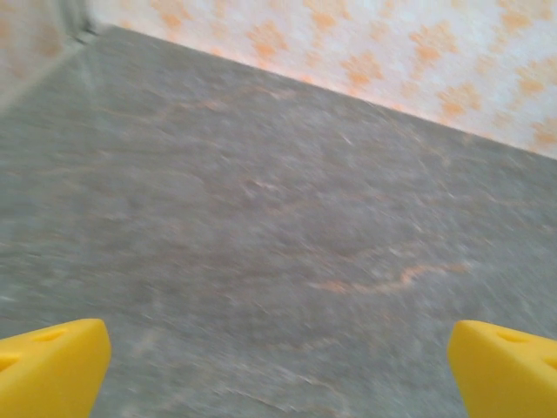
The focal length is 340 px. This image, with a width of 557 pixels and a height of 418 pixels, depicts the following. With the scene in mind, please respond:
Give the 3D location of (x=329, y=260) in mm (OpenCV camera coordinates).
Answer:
(53, 49, 328)

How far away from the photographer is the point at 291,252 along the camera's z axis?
1.067 feet

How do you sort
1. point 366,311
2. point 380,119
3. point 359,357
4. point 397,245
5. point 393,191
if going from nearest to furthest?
point 359,357
point 366,311
point 397,245
point 393,191
point 380,119

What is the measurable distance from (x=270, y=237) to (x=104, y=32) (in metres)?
0.400

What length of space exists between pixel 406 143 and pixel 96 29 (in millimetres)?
485

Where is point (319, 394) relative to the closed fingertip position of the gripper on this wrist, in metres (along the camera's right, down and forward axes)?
(0.033, 0.104, 0.162)

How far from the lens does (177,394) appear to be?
23.9cm

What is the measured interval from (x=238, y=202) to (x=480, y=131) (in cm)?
39.2

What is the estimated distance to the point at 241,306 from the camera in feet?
0.934

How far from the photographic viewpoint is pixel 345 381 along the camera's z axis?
26.5 cm

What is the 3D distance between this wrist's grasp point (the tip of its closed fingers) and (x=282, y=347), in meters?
0.193

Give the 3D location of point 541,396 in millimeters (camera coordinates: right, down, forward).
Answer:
(49, 34, 63)

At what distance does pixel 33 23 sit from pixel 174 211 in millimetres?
365

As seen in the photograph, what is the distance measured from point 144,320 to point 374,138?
34.9cm

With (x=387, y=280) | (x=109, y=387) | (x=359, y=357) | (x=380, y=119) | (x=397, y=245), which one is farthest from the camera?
(x=380, y=119)

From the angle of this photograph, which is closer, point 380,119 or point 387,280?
point 387,280

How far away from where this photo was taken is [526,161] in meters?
0.487

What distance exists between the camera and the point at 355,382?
0.871 ft

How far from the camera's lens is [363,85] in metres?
0.497

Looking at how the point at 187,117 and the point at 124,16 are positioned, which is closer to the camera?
the point at 187,117

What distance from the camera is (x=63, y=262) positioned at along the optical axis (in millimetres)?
279

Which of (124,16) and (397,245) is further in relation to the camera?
(124,16)

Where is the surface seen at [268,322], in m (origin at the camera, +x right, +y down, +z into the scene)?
(-0.005, 0.093, 0.281)

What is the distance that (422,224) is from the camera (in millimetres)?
377

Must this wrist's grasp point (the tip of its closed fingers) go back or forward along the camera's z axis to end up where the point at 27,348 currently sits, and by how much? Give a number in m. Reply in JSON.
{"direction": "back", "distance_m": 0.021}

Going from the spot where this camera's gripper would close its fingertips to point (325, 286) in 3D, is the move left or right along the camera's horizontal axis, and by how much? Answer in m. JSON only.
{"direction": "right", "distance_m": 0.046}

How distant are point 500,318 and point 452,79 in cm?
31.3
